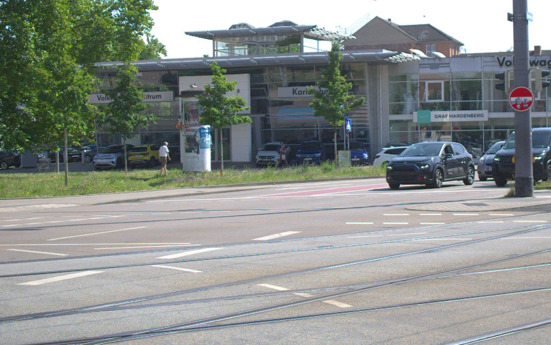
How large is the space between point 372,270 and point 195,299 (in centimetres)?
299

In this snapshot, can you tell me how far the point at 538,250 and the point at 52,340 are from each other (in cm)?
852

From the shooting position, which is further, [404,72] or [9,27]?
[404,72]

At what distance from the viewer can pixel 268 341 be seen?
879 centimetres

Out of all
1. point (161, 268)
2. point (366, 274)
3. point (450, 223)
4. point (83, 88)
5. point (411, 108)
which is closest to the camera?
point (366, 274)

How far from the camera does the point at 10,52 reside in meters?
50.1

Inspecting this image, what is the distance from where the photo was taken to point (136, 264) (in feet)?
47.6

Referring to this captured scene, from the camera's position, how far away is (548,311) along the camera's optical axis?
10.0 metres

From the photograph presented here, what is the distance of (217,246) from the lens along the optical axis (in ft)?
55.4

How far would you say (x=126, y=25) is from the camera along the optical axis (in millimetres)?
54118

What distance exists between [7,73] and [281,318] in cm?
4261

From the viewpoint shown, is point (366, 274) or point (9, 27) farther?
point (9, 27)

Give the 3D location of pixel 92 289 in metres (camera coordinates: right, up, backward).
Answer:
(-1.97, -1.25, -12.04)

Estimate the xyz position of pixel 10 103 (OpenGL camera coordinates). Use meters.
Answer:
(-13.45, 3.45, -56.53)

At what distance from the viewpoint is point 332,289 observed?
11.7m

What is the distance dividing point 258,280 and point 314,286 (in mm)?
891

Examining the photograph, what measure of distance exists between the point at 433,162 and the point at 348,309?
25.0m

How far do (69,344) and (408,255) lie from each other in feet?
23.8

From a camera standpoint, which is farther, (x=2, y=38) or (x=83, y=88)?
(x=2, y=38)

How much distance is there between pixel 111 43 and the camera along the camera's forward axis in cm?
5412

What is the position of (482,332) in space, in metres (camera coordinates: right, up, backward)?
(1.66, -1.27, -8.94)

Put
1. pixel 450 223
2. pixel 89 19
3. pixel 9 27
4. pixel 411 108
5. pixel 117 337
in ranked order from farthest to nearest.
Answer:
1. pixel 411 108
2. pixel 89 19
3. pixel 9 27
4. pixel 450 223
5. pixel 117 337

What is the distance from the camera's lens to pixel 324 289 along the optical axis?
38.7 feet
